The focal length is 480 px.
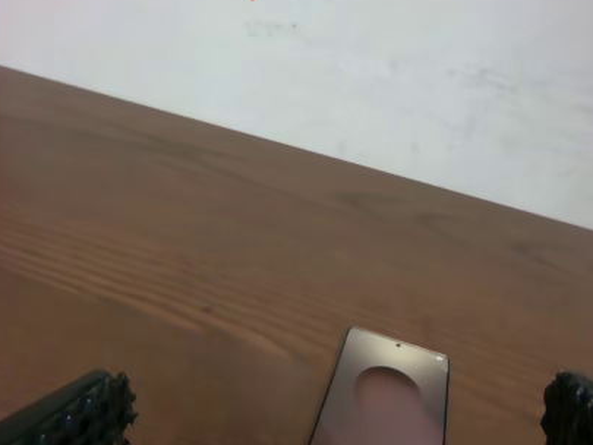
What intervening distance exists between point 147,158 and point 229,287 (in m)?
0.221

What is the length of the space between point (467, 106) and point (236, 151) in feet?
0.922

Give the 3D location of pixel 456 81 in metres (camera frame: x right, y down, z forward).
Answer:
(0.186, -0.165, 0.542)

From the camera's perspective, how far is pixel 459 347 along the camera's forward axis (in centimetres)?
35.5

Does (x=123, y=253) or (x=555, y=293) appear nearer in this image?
(x=123, y=253)

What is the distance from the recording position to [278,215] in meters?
0.473

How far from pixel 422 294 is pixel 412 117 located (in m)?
0.255

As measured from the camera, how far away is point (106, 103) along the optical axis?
0.632 m

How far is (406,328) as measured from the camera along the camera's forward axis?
14.37 inches

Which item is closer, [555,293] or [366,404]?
[366,404]

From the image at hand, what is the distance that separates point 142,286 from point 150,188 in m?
0.144

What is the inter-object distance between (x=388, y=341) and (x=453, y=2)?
38.4 centimetres

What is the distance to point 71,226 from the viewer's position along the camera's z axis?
0.403 meters

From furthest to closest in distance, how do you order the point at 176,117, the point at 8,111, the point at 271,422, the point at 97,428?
the point at 176,117 > the point at 8,111 > the point at 271,422 > the point at 97,428

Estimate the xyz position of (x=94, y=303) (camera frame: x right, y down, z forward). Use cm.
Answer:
(-13.6, 5.5, 33.4)

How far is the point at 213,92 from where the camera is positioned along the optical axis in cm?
61.8

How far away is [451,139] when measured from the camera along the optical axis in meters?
0.572

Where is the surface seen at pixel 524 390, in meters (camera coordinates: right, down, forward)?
(0.165, 0.122, 0.328)

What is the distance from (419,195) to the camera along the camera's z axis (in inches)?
22.52

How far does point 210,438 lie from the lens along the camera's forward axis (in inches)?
10.34

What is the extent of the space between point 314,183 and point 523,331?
0.272 metres

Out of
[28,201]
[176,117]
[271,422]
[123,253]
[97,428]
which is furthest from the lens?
[176,117]

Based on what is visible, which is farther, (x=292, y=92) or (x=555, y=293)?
(x=292, y=92)
